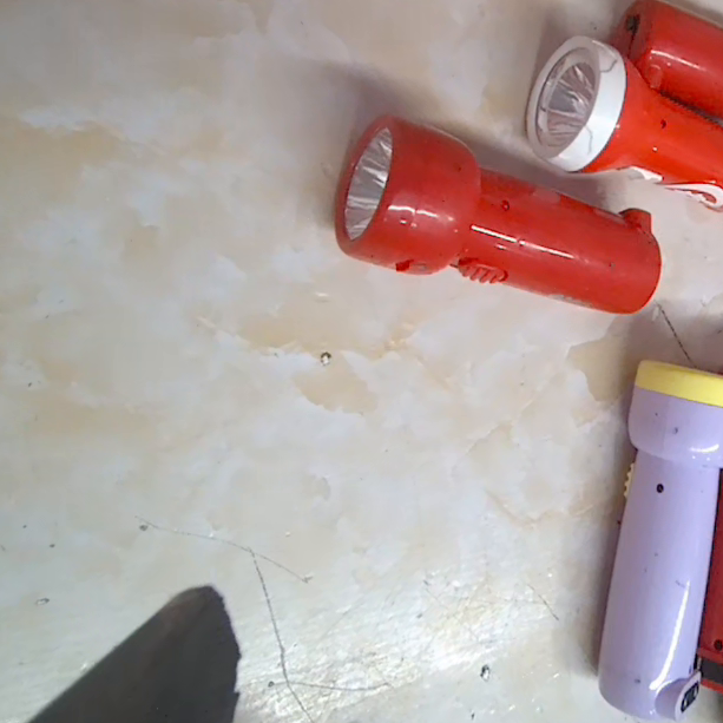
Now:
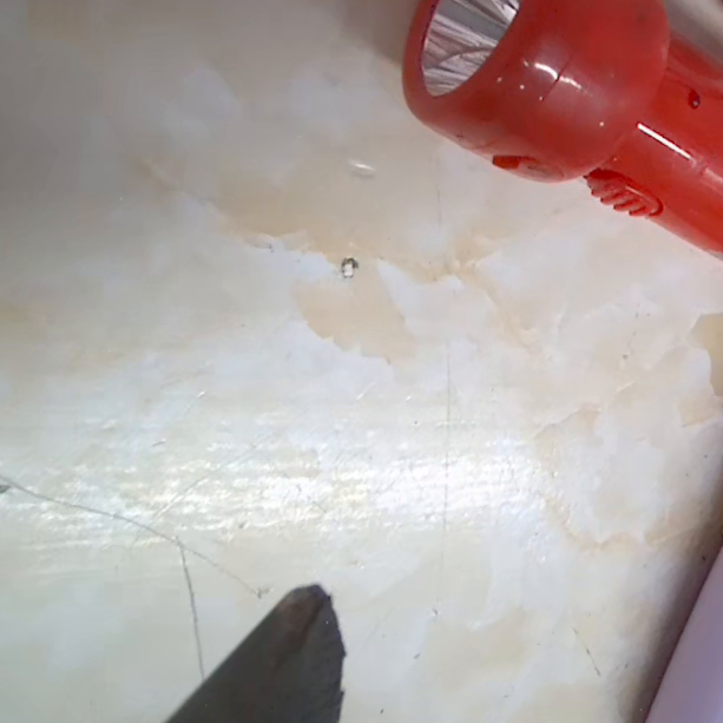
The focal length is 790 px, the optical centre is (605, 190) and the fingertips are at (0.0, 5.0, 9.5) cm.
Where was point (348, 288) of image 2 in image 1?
[327, 371]
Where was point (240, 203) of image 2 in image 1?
[254, 331]
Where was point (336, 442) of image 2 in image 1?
[337, 471]
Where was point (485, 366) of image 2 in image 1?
[425, 406]
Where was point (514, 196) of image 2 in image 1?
[421, 292]
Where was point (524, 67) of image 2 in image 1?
[393, 212]
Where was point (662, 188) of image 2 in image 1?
[503, 262]
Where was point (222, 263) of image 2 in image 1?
[249, 369]
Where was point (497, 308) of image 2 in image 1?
[425, 367]
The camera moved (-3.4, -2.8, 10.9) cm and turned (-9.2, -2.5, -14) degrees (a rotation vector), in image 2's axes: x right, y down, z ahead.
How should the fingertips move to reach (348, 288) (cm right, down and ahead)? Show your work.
Match in image 1: (327, 371)
Lens distortion: small, but non-square pixels can throw off triangulation
Depth ≈ 16.2 cm
Right of the camera = (x - centre x) · depth / focal length = (348 - 605) · 16.2 / 790 = -5.3 cm
Down from the camera = (y - centre y) · depth / focal length = (288 - 190) · 16.2 / 790 = 2.0 cm
From the fingertips = (right, down, depth) - fingertips = (-5.3, 2.0, 16.2) - (0.0, 5.0, 9.5) = (-5.3, -3.0, 6.7) cm
Between the fingers? no
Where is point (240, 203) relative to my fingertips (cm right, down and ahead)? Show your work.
Match in image 1: (254, 331)
Lens distortion: small, but non-square pixels can throw off triangulation
Depth ≈ 14.8 cm
Right of the camera = (x - centre x) · depth / focal length = (240 - 605) · 14.8 / 790 = -6.8 cm
Down from the camera = (y - centre y) · depth / focal length = (203 - 190) · 14.8 / 790 = 0.2 cm
From the fingertips = (right, down, depth) - fingertips = (-6.8, 0.2, 14.8) - (0.0, 5.0, 9.5) = (-6.8, -4.8, 5.3) cm
Between the fingers? no
